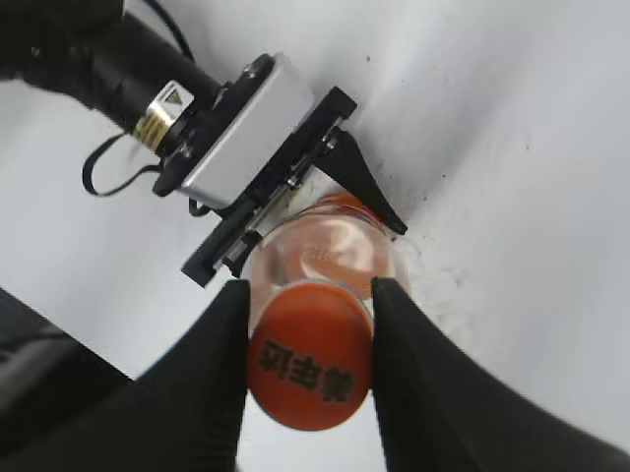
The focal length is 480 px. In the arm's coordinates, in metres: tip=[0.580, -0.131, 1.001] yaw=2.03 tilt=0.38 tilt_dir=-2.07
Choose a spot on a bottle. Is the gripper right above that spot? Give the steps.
Bottle: at (302, 393)
Where the gripper would land: (312, 318)
Error right in the picture ≈ 0.002 m
Error up in the picture ≈ -0.009 m
Picture right, in the arm's axes = (cos(yaw), sin(yaw)) = (cos(2.03), sin(2.03)) = (-0.443, 0.896)
Picture up, in the arm's axes = (-sin(yaw), cos(yaw)) = (-0.896, -0.443)
Move = error right * picture right + error up * picture up = 0.002 * (-0.443, 0.896) + (-0.009) * (-0.896, -0.443) = (0.007, 0.006) m
Target = tip + move = (0.580, -0.131) + (0.007, 0.006) = (0.587, -0.125) m
Length of the move = sqrt(0.007^2 + 0.006^2) = 0.009 m
Lined up (within 0.02 m)? 0.009 < 0.02, so yes
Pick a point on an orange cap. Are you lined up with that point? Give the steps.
Orange cap: at (309, 354)
Where the gripper would land: (312, 318)
Error right in the picture ≈ 0.004 m
Error up in the picture ≈ -0.001 m
Picture right, in the arm's axes = (cos(yaw), sin(yaw)) = (cos(2.03), sin(2.03)) = (-0.443, 0.896)
Picture up, in the arm's axes = (-sin(yaw), cos(yaw)) = (-0.896, -0.443)
Move = error right * picture right + error up * picture up = 0.004 * (-0.443, 0.896) + (-0.001) * (-0.896, -0.443) = (-0.001, 0.004) m
Target = tip + move = (0.580, -0.131) + (-0.001, 0.004) = (0.579, -0.127) m
Length of the move = sqrt((-0.001)^2 + 0.004^2) = 0.004 m
Lined up (within 0.02 m)? 0.004 < 0.02, so yes
